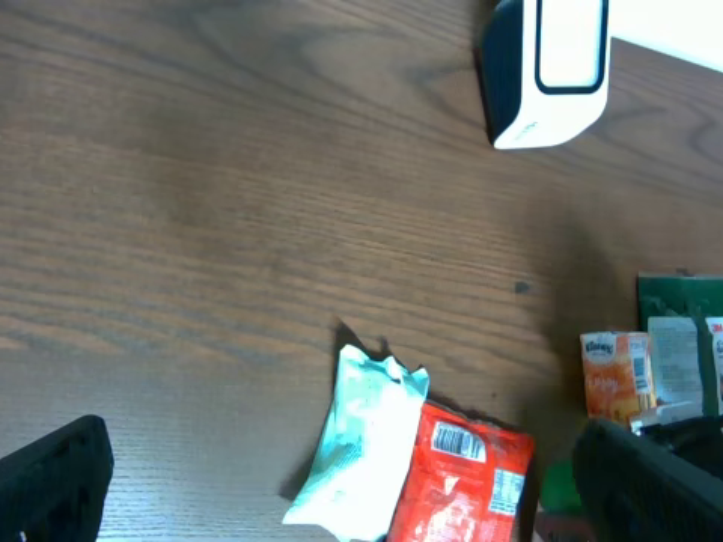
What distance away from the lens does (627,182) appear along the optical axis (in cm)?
50.1

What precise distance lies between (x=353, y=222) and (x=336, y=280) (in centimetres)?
4.9

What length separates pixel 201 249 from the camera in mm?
346

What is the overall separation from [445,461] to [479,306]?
131 millimetres

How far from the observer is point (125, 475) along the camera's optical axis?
0.311 meters

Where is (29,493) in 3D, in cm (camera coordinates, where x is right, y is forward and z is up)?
(-5.0, 7.1, -3.4)

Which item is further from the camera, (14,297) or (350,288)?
(350,288)

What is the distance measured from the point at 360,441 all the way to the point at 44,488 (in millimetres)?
282

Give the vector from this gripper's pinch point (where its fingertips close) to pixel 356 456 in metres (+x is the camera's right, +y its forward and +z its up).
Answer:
(0.002, 0.240, -0.094)

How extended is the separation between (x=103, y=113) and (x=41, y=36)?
66 millimetres

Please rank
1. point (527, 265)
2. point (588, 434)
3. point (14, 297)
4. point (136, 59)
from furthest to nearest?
point (527, 265) > point (136, 59) > point (14, 297) > point (588, 434)

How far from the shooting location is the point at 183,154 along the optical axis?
35.1 cm

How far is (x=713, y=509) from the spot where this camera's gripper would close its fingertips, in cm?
5.9

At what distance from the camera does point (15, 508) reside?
0.224 feet

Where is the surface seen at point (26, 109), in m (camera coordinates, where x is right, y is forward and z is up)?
(-0.227, 0.317, 0.109)

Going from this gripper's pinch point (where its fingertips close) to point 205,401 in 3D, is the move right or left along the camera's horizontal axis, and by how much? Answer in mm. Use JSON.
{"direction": "left", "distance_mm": 103}

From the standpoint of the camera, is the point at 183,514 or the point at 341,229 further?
the point at 341,229

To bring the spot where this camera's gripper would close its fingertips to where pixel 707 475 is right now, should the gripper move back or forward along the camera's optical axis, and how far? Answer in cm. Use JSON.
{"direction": "back", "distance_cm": 2.5}

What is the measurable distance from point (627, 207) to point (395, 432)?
333 mm

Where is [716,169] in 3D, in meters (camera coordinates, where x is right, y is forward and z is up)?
(0.389, 0.551, 0.112)

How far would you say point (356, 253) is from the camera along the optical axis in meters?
0.389

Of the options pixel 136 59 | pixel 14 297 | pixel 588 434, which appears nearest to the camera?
pixel 588 434

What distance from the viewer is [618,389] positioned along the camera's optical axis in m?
0.418

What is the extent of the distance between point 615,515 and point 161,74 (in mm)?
378

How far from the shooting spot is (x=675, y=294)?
495 millimetres

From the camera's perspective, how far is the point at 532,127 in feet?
1.363

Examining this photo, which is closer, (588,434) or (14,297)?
(588,434)
